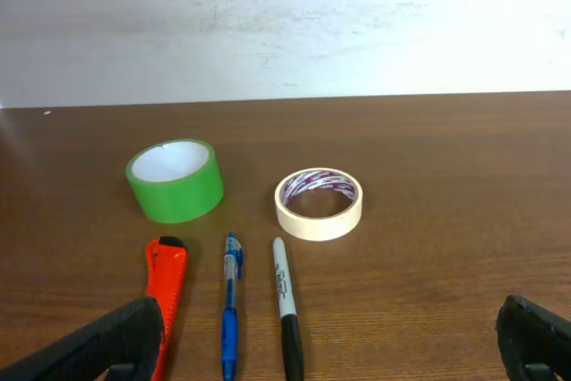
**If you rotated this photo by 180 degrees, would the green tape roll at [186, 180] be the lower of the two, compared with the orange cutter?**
yes

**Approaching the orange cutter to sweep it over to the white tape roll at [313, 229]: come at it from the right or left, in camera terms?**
left

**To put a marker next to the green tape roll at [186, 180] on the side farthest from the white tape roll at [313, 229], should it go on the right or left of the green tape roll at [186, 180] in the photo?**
left

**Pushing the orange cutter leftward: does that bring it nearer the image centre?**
no

